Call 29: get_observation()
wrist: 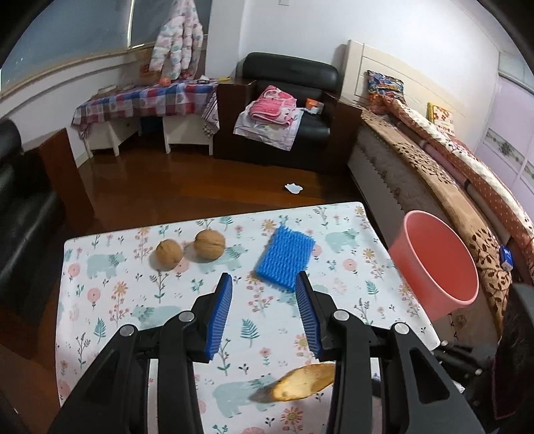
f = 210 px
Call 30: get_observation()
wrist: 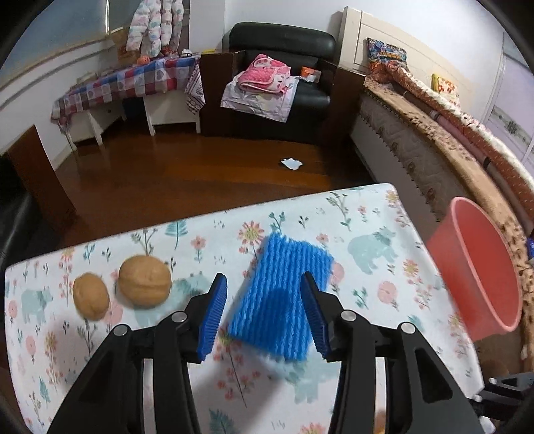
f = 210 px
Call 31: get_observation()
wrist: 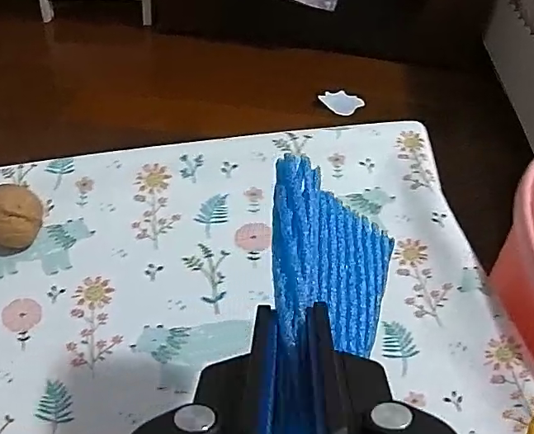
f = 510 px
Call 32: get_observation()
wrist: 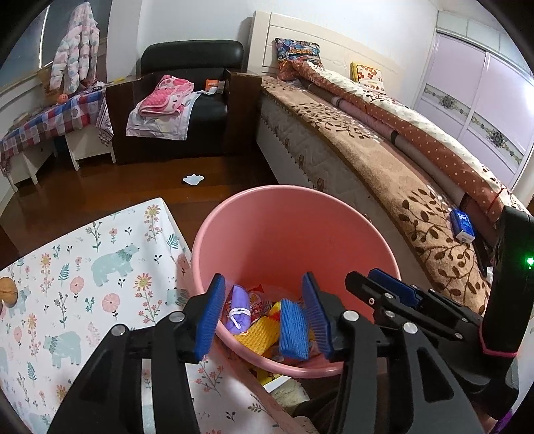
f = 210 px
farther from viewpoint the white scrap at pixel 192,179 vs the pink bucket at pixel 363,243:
white scrap
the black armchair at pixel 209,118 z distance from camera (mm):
1023
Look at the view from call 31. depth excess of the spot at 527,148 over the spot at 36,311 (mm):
907
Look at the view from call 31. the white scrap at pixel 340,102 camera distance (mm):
1223
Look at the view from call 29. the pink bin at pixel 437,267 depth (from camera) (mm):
359
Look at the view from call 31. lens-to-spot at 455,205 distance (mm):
1025
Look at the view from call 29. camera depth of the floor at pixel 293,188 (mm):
1229
